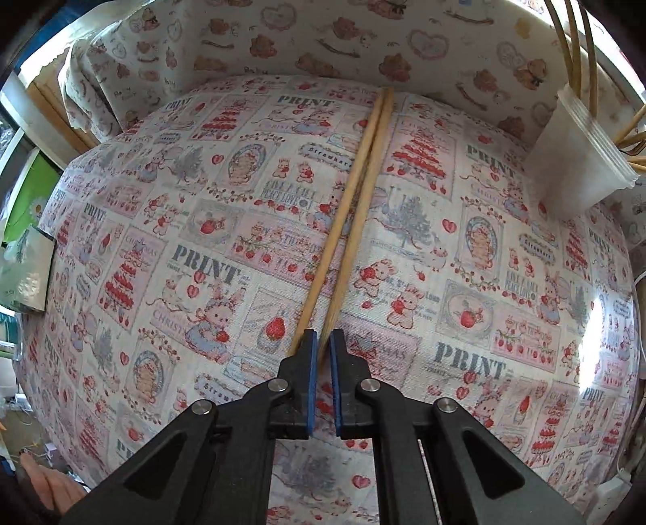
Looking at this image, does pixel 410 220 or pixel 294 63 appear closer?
pixel 410 220

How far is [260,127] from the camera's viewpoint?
175mm

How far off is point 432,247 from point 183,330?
0.525ft

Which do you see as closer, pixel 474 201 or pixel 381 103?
pixel 474 201

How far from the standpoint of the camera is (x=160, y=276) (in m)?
0.14

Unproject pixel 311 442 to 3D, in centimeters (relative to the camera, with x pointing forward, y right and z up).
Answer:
(11.4, -0.6, -9.4)

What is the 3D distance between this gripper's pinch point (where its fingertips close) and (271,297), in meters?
0.04

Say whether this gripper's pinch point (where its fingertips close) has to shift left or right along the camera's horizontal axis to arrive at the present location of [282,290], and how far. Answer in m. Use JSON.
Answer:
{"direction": "left", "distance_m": 0.024}

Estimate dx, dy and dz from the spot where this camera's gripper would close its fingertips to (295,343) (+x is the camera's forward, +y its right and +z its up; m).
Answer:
(0.000, -0.016, -0.001)

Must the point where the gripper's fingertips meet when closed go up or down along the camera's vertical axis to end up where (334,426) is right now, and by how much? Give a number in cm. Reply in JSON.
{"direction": "down", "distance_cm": 4.7}

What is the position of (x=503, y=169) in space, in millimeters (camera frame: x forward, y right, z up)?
(160, 156, 89)

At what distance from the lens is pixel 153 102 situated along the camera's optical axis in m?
0.26

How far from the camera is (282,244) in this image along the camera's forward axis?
0.14 metres

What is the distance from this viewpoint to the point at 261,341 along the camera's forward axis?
5.17 inches

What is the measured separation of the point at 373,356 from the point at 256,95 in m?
0.25

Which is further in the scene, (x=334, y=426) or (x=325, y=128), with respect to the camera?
(x=325, y=128)

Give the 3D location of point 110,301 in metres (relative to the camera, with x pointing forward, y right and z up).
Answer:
(0.139, -0.166, -0.023)

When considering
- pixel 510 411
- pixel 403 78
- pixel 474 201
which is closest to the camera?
pixel 510 411

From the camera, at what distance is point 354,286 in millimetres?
134

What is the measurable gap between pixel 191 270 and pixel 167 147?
139 mm

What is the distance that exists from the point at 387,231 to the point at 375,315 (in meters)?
0.05

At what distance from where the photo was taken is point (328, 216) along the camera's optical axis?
0.15 meters

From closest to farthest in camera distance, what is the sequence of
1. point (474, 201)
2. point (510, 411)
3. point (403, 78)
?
1. point (510, 411)
2. point (474, 201)
3. point (403, 78)

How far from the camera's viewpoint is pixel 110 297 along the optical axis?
0.461 ft

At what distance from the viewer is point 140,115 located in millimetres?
265

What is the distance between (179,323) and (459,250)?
0.18 meters

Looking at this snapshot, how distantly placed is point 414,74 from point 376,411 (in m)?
0.26
